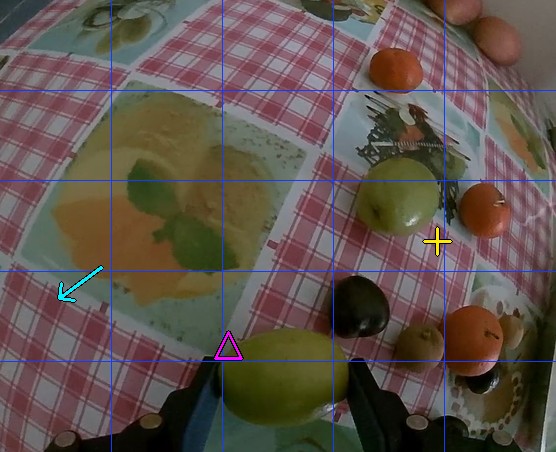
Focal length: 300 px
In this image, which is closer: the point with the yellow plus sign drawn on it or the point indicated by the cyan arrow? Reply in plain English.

The point indicated by the cyan arrow is in front.

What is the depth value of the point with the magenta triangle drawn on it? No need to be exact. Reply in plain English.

The point with the magenta triangle drawn on it sits about 122mm away.

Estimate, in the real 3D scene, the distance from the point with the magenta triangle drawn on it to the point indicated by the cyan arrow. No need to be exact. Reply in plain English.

roughly 84mm

